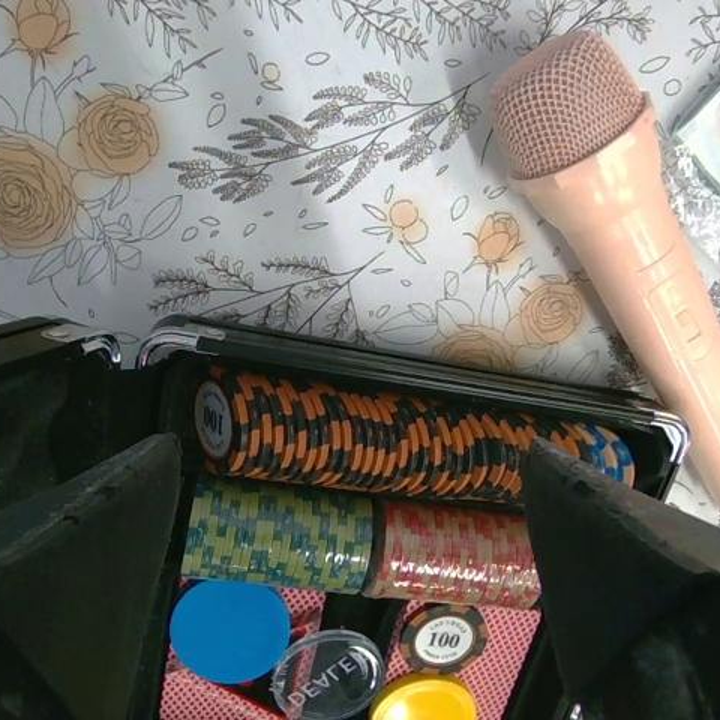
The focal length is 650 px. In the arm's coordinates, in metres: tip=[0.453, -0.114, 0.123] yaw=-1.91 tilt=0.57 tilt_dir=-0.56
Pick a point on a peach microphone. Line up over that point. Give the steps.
Peach microphone: at (575, 116)
Going straight down, the gripper lands at: (317, 349)
Offset right in the picture ~ 0.077 m
Offset up in the picture ~ 0.076 m
Picture right, in the arm's axes = (cos(yaw), sin(yaw)) = (cos(-1.91), sin(-1.91)) = (-0.333, -0.943)
Picture up, in the arm's axes = (-sin(yaw), cos(yaw)) = (0.943, -0.333)
Move = offset right * picture right + offset up * picture up = 0.077 * (-0.333, -0.943) + 0.076 * (0.943, -0.333) = (0.046, -0.098) m
New position = tip + move = (0.453, -0.114) + (0.046, -0.098) = (0.499, -0.212) m
Distance to move = sqrt(0.046**2 + (-0.098)**2) = 0.108 m
Lined up before the move (within 0.02 m)? 0.108 >= 0.02, so no
